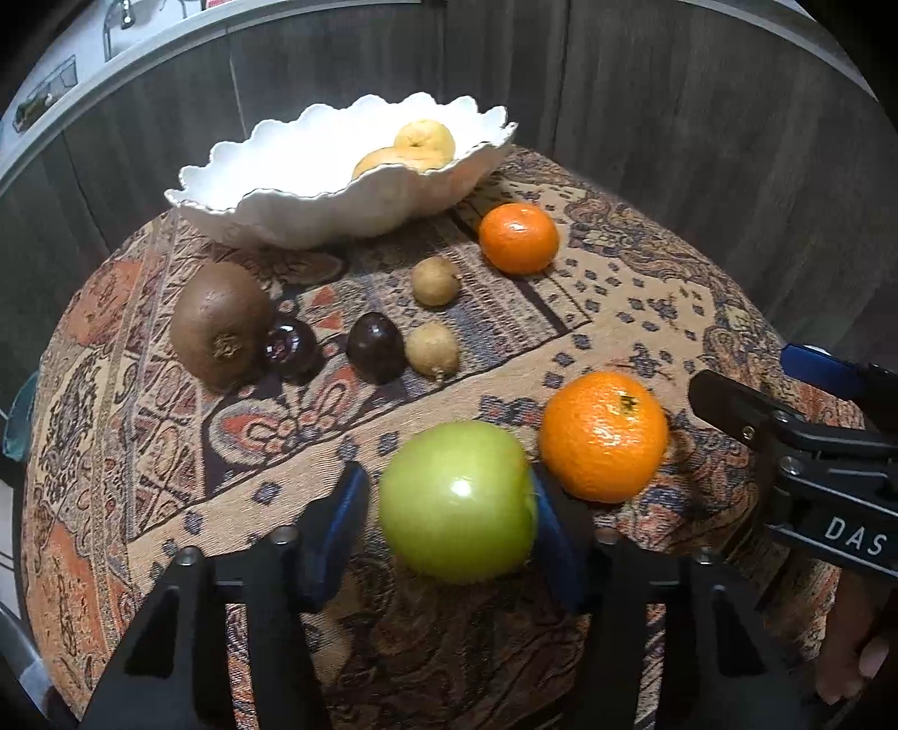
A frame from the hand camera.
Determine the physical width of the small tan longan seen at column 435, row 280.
around 2.4 cm
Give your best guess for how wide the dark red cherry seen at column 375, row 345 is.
around 2.4 cm
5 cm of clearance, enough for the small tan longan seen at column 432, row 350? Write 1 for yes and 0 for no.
1
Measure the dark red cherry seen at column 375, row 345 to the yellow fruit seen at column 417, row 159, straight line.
around 16.0 cm
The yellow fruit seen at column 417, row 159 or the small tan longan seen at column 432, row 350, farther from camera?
the yellow fruit
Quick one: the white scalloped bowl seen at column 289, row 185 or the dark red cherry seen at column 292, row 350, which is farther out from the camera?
the white scalloped bowl
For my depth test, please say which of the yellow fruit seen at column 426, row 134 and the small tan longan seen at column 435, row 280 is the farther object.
the yellow fruit
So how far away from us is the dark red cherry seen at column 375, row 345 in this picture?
around 13.8 cm
